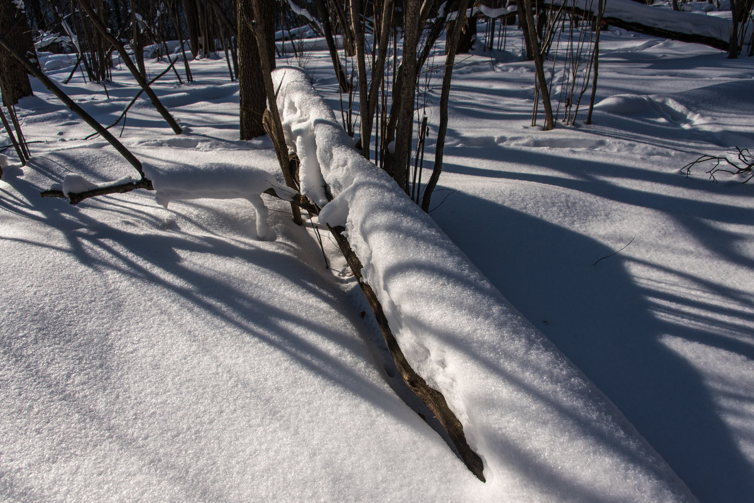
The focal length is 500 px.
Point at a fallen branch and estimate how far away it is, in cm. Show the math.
Location: (99, 190)
Endpoints: (42, 196), (151, 184)
Span in the image = sqrt((151 - 42)^2 + (196 - 184)^2) = 110 px
Real span ≈ 74.3 cm
Distance from the camera = focal length * real span / span in the image = 500 * 74.3 / 110 = 337.7 cm
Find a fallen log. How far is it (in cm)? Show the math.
Location: (406, 370)
Endpoints: (329, 227), (481, 480)
Span in the image = sqrt((481 - 329)^2 + (480 - 227)^2) = 295 px
Real span ≈ 137.3 cm
Distance from the camera = focal length * real span / span in the image = 500 * 137.3 / 295 = 232.7 cm
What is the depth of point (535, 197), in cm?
410.3
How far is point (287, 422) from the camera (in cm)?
225.6
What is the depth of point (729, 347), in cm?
274.5
